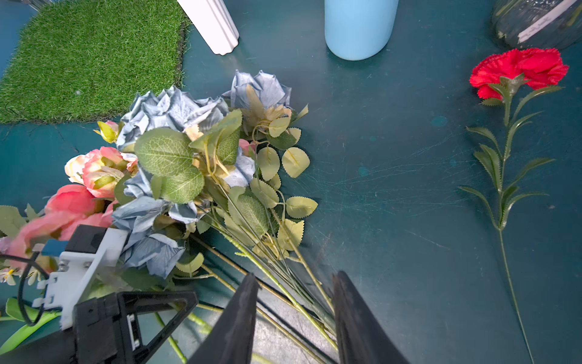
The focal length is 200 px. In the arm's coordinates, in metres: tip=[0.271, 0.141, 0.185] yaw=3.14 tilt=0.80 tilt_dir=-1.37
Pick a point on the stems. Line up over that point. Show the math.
Stems: pixel (283, 283)
Where the gripper would land: (319, 260)
Error right in the image ≈ -0.045 m
Error up in the image ≈ -0.026 m
Image right, in the arm's axes = (cos(yaw), sin(yaw)) = (cos(3.14), sin(3.14)) = (-1.000, 0.002)
Image up, in the arm's axes = (-sin(yaw), cos(yaw)) = (-0.002, -1.000)
Move = error right * image right + error up * image up = -0.045 * (-1.000, 0.002) + (-0.026) * (-0.002, -1.000) = (0.045, 0.026) m
Goal = tip + move = (0.271, 0.141) + (0.045, 0.026) = (0.316, 0.167) m
Length of the move = sqrt(0.045^2 + 0.026^2) = 0.052 m
Already lined up (within 0.02 m)? 0.052 >= 0.02, so no
